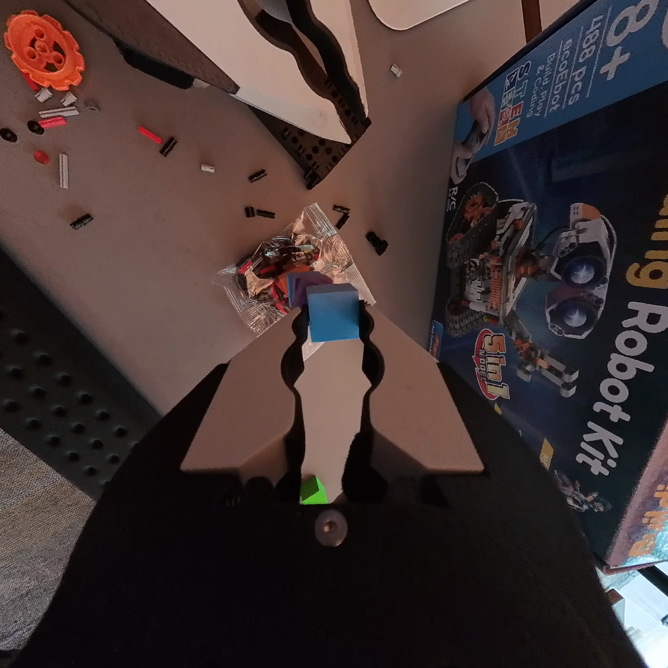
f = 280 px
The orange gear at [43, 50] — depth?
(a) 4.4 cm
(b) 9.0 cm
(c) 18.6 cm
c
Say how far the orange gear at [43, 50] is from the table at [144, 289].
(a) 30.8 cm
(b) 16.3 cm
b
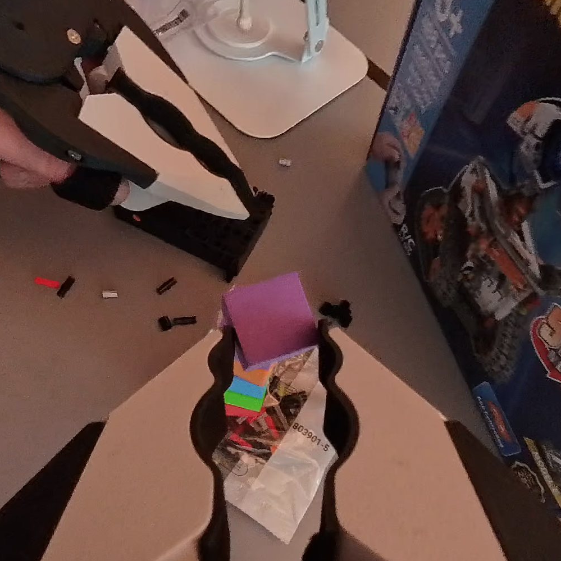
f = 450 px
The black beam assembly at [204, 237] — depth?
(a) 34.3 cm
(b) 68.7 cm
a
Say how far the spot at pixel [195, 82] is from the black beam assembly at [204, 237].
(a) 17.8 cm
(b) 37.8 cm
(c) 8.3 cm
a
